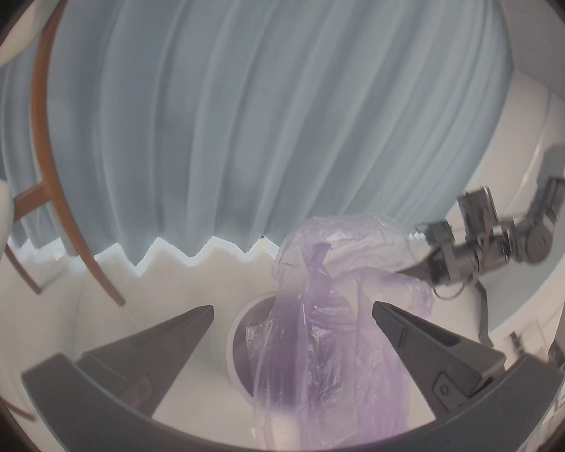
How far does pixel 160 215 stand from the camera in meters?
0.458

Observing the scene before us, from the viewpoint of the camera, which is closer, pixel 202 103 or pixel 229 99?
pixel 202 103

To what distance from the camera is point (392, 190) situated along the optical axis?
0.797 m

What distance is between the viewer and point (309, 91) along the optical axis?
1.308 ft

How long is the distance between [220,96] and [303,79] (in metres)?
0.192

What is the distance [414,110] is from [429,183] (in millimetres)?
650

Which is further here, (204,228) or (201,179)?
(204,228)

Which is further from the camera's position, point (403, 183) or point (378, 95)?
point (403, 183)

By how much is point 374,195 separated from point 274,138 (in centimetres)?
58.1

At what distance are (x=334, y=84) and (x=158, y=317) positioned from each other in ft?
2.660

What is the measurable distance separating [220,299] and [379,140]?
29.96 inches

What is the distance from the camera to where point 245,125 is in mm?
402

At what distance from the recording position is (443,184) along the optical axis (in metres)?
1.015

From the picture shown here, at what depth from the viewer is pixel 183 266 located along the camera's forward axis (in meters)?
0.527

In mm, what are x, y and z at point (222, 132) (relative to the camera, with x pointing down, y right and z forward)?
(-236, -153, 385)

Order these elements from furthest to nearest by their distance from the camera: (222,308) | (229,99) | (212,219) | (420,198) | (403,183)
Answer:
(420,198), (403,183), (212,219), (222,308), (229,99)

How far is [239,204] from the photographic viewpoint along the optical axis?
20.94 inches

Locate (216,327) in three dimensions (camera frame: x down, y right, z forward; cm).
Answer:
(28.9, -19.0, 42.5)

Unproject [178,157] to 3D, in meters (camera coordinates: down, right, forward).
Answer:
(-0.163, -0.252, 0.355)

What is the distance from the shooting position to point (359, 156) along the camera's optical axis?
0.565 m

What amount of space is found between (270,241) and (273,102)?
525 millimetres

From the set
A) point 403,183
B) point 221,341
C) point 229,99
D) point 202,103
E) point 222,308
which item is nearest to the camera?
point 202,103

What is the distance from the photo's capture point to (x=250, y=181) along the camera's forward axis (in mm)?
484
